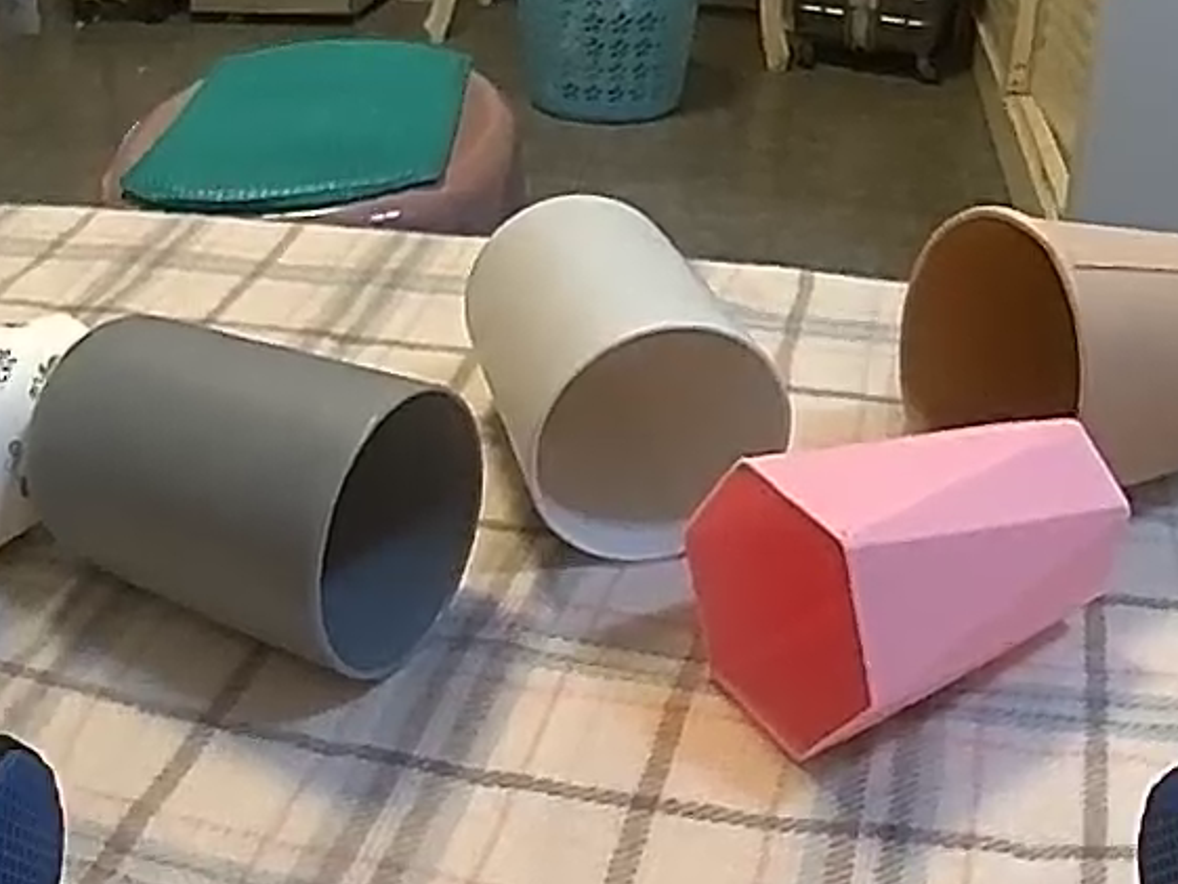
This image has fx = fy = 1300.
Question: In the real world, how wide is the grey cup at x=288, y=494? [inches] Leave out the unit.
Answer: 2.6

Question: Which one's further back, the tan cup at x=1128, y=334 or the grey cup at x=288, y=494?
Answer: tan cup

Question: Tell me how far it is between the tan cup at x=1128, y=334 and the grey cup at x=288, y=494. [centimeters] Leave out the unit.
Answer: 21.4

